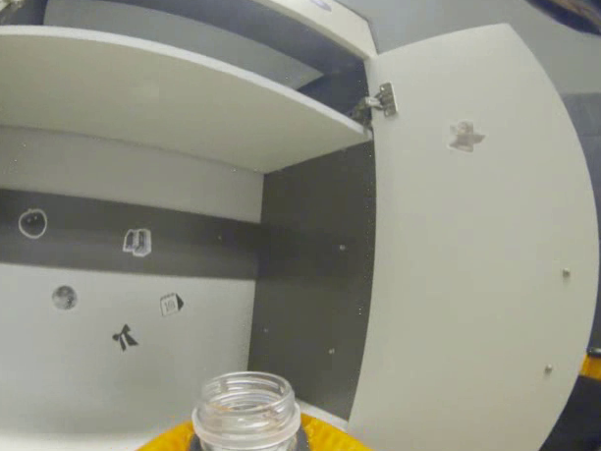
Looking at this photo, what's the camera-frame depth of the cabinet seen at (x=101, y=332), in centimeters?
The cabinet seen at (x=101, y=332) lies at roughly 37.3 centimeters from the camera.

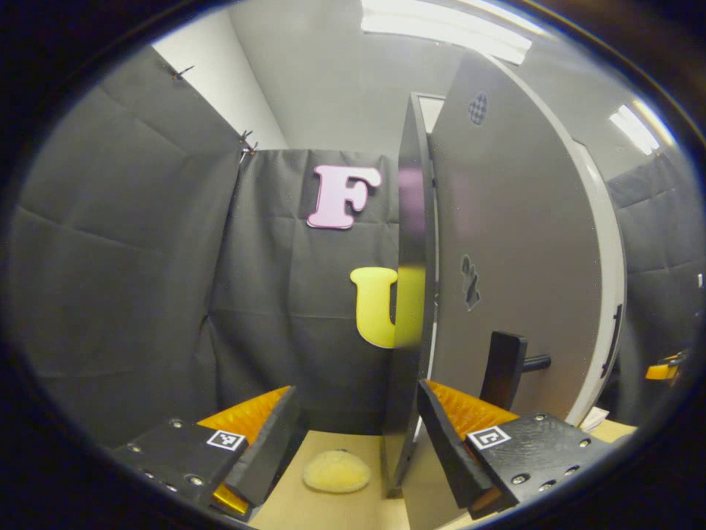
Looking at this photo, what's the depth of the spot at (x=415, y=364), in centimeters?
The spot at (x=415, y=364) lies at roughly 34.7 centimeters from the camera.

